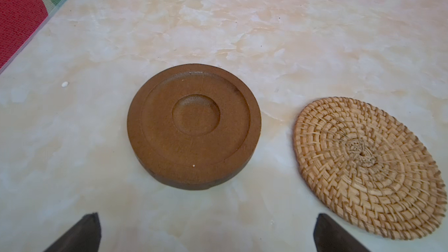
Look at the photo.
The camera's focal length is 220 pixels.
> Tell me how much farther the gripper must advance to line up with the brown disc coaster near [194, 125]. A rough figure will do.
Along the tool axis, the brown disc coaster near [194, 125] sits beyond the tool tip by 9 cm.
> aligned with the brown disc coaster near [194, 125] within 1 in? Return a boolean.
True
